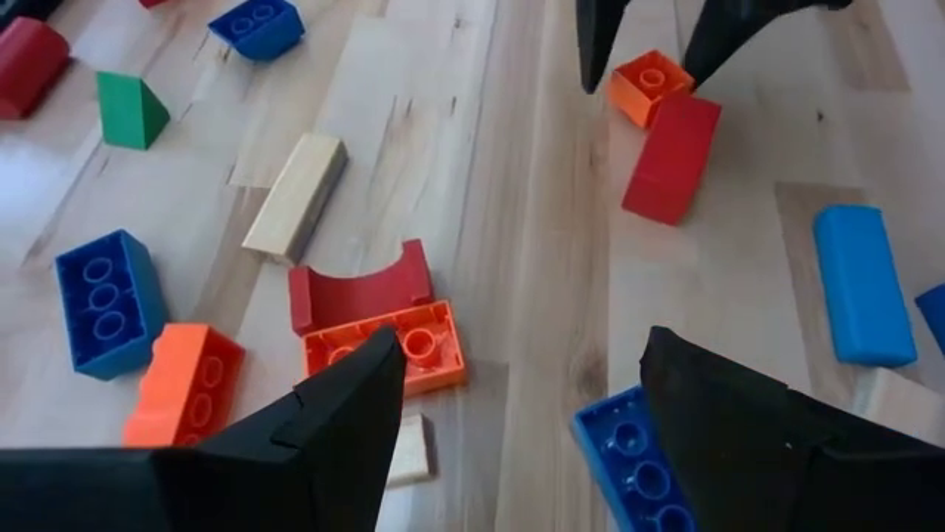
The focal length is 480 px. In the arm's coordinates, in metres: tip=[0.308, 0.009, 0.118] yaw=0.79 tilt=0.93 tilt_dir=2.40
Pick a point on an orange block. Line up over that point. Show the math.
Orange block: at (188, 382)
Spot straight below the gripper: (517, 457)
Error right in the image ~ -0.128 m
Error up in the image ~ 0.023 m
Image right, in the arm's axes = (cos(yaw), sin(yaw)) = (cos(0.79), sin(0.79)) = (0.704, 0.710)
Image up, in the arm's axes = (-sin(yaw), cos(yaw)) = (-0.710, 0.704)
Move = error right * image right + error up * image up = -0.128 * (0.704, 0.710) + 0.023 * (-0.710, 0.704) = (-0.106, -0.075) m
New position = tip + move = (0.308, 0.009) + (-0.106, -0.075) = (0.202, -0.066) m
Length of the move = sqrt((-0.106)**2 + (-0.075)**2) = 0.130 m
Lined up already (within 0.02 m)? 0.130 >= 0.02, so no
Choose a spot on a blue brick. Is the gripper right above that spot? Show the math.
Blue brick: at (871, 331)
Spot straight below the gripper: (517, 457)
Error right in the image ~ 0.152 m
Error up in the image ~ 0.043 m
Image right, in the arm's axes = (cos(yaw), sin(yaw)) = (cos(0.79), sin(0.79)) = (0.704, 0.710)
Image up, in the arm's axes = (-sin(yaw), cos(yaw)) = (-0.710, 0.704)
Move = error right * image right + error up * image up = 0.152 * (0.704, 0.710) + 0.043 * (-0.710, 0.704) = (0.076, 0.138) m
New position = tip + move = (0.308, 0.009) + (0.076, 0.138) = (0.384, 0.147) m
Length of the move = sqrt(0.076**2 + 0.138**2) = 0.158 m
Lined up (within 0.02 m)? 0.158 >= 0.02, so no
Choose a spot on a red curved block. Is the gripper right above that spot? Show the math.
Red curved block: at (332, 302)
Spot straight below the gripper: (517, 457)
Error right in the image ~ -0.081 m
Error up in the image ~ 0.063 m
Image right, in the arm's axes = (cos(yaw), sin(yaw)) = (cos(0.79), sin(0.79)) = (0.704, 0.710)
Image up, in the arm's axes = (-sin(yaw), cos(yaw)) = (-0.710, 0.704)
Move = error right * image right + error up * image up = -0.081 * (0.704, 0.710) + 0.063 * (-0.710, 0.704) = (-0.102, -0.013) m
New position = tip + move = (0.308, 0.009) + (-0.102, -0.013) = (0.206, -0.004) m
Length of the move = sqrt((-0.102)**2 + (-0.013)**2) = 0.103 m
Lined up (within 0.02 m)? 0.103 >= 0.02, so no
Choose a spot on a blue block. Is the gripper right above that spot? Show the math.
Blue block: at (110, 288)
Spot straight below the gripper: (517, 457)
Error right in the image ~ -0.184 m
Error up in the image ~ 0.069 m
Image right, in the arm's axes = (cos(yaw), sin(yaw)) = (cos(0.79), sin(0.79)) = (0.704, 0.710)
Image up, in the arm's axes = (-sin(yaw), cos(yaw)) = (-0.710, 0.704)
Move = error right * image right + error up * image up = -0.184 * (0.704, 0.710) + 0.069 * (-0.710, 0.704) = (-0.179, -0.082) m
New position = tip + move = (0.308, 0.009) + (-0.179, -0.082) = (0.129, -0.073) m
Length of the move = sqrt((-0.179)**2 + (-0.082)**2) = 0.197 m
Lined up (within 0.02 m)? 0.197 >= 0.02, so no
